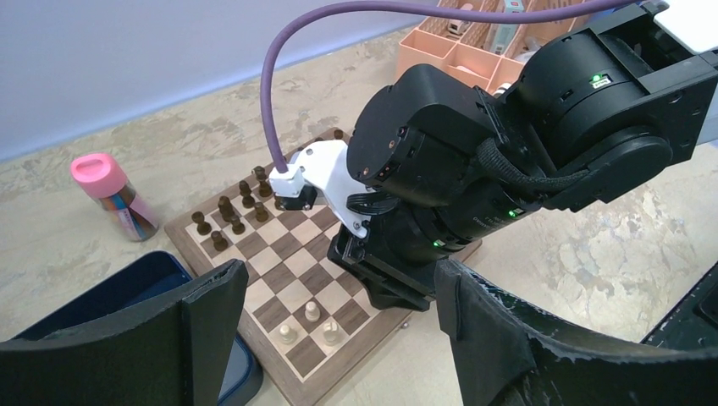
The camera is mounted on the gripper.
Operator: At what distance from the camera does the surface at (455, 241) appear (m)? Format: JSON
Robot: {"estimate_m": 0.248}
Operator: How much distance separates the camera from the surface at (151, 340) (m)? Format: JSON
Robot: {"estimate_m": 0.079}
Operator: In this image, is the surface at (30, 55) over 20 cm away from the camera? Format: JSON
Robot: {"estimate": true}
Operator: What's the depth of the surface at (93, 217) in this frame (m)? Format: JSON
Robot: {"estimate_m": 0.489}
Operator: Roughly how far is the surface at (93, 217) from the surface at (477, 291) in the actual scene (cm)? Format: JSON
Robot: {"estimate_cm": 55.3}
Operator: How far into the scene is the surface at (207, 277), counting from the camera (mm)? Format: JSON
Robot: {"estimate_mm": 116}
